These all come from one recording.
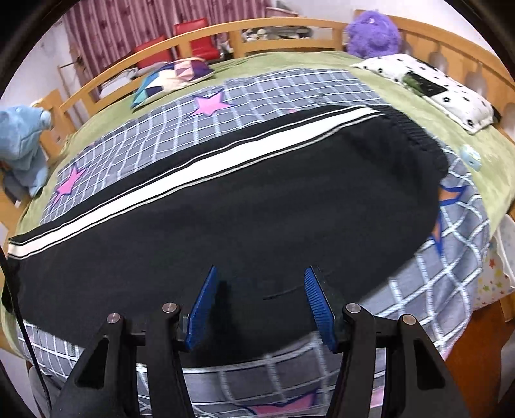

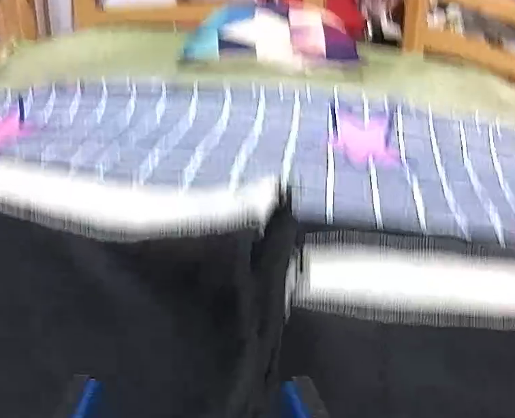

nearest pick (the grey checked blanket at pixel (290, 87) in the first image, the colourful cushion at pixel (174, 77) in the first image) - The grey checked blanket.
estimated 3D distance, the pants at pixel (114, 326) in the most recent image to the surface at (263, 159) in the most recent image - 0.260 m.
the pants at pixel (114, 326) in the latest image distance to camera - 0.197 m.
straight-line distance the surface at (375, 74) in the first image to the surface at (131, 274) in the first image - 1.021 m.
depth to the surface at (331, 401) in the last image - 0.177 m.
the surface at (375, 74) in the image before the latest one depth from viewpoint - 0.582 m.
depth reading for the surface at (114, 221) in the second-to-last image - 0.224 m.
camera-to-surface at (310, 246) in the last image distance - 0.273 m.
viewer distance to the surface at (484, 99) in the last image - 0.820 m.
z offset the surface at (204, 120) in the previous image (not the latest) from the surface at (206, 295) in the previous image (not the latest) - 0.283 m.
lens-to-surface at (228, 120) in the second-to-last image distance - 0.357 m.
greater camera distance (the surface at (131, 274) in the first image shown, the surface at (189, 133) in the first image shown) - The surface at (189, 133) in the first image shown.
